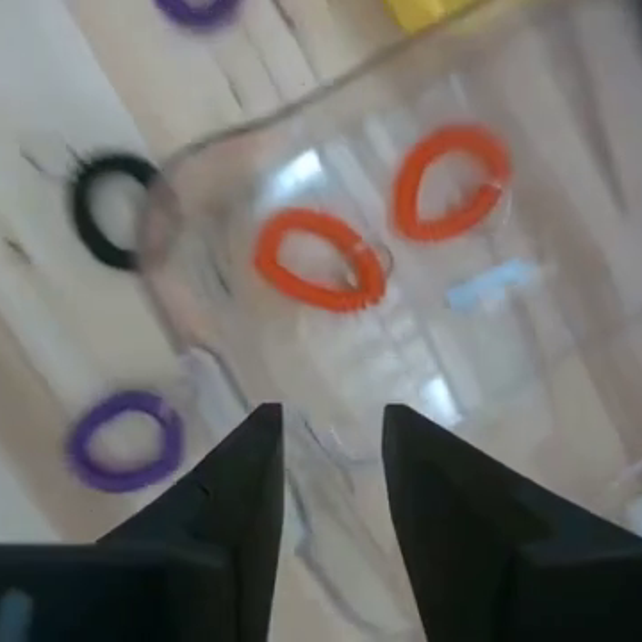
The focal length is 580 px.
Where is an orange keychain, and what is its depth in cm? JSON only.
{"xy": [468, 139], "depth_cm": 26.1}
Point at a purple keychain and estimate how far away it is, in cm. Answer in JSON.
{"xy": [100, 475], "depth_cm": 26.9}
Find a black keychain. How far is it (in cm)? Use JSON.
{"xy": [111, 163], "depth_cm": 25.0}
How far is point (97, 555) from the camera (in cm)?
3.6
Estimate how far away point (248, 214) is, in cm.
26.0
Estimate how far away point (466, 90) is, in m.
0.261
